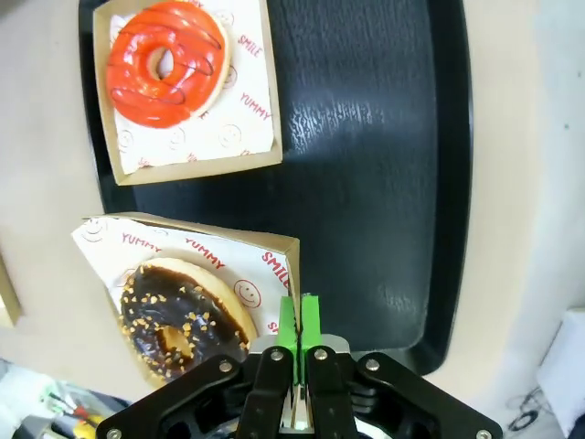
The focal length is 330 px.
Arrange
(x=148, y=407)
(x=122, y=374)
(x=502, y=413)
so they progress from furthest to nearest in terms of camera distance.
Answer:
(x=502, y=413)
(x=122, y=374)
(x=148, y=407)

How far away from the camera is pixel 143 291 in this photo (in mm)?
154

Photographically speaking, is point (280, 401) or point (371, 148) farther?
point (371, 148)

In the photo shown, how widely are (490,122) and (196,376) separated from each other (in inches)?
10.10

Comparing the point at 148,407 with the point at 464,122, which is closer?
the point at 148,407

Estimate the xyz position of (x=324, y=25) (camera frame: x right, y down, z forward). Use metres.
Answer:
(0.022, -0.143, 0.205)

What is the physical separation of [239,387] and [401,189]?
0.632ft

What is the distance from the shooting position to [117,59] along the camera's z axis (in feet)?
0.61

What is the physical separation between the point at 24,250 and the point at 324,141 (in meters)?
0.38

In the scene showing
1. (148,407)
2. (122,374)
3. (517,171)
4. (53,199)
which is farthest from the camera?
(122,374)

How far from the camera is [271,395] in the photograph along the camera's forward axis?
8.7 cm

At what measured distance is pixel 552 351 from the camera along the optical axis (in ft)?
4.10

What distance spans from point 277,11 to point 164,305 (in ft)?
0.68

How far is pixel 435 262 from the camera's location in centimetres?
26.0

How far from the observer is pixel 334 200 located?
0.25m

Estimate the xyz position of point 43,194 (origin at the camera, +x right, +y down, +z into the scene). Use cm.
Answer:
(-27.0, -3.5, 28.6)

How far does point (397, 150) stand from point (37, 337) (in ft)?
1.78

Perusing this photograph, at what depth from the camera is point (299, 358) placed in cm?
11.8

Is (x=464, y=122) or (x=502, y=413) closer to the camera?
(x=464, y=122)

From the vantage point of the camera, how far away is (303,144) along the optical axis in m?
0.24

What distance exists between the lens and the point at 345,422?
0.07 m

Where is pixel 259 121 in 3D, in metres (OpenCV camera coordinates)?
(-0.024, -0.074, 0.225)

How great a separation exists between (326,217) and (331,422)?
19.2cm
